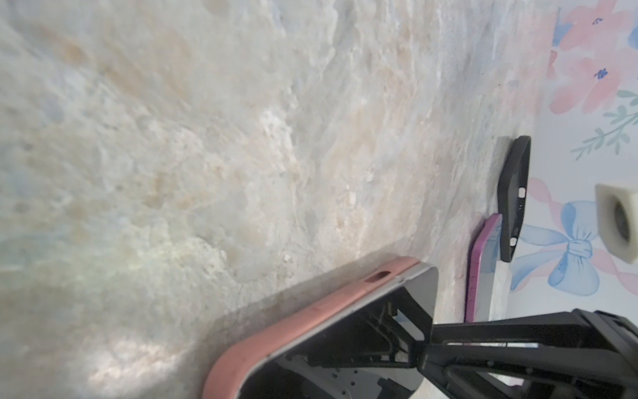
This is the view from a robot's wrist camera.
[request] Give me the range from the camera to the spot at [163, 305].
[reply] Roughly 7.6 cm
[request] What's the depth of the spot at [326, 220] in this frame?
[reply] Roughly 13.1 cm
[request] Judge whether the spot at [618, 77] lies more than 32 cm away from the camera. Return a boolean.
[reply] True
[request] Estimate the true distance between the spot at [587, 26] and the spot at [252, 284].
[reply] Roughly 66.0 cm
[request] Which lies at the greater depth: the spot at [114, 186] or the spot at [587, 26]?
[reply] The spot at [587, 26]
